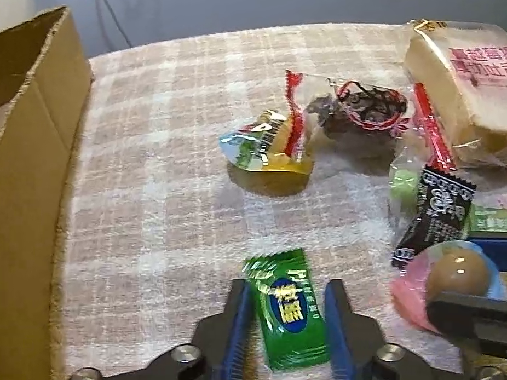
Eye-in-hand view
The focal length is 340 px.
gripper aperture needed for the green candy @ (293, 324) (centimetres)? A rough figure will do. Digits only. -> 2
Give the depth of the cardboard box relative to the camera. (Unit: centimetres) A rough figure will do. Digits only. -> 11
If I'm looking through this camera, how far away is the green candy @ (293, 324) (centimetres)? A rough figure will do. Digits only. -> 12
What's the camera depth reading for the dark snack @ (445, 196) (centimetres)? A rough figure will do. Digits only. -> 14
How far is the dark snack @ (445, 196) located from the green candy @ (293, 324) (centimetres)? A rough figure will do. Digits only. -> 9
